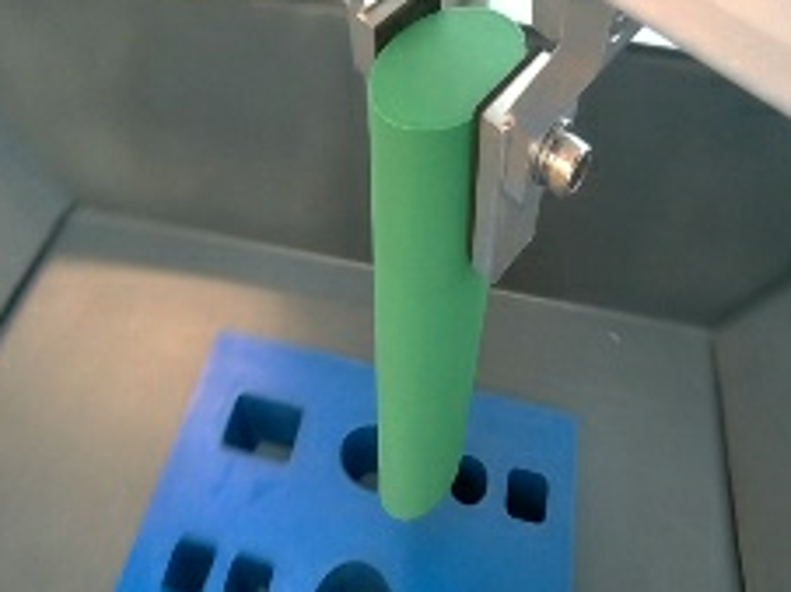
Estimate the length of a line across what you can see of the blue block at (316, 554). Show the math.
Physical span: about 23.1 cm
Endpoints: (133, 547), (573, 566)
Span in the image = sqrt((573 - 133)^2 + (566 - 547)^2) = 440 px
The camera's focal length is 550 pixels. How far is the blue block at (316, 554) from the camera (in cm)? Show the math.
Distance from the camera = focal length * physical span / span in the image = 550 * 23.1 / 440 = 28.9 cm
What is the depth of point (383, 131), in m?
0.113
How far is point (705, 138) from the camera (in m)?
0.343
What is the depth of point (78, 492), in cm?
35.2
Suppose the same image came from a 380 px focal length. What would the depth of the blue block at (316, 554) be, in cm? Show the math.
Distance from the camera = focal length * physical span / span in the image = 380 * 23.1 / 440 = 19.9 cm
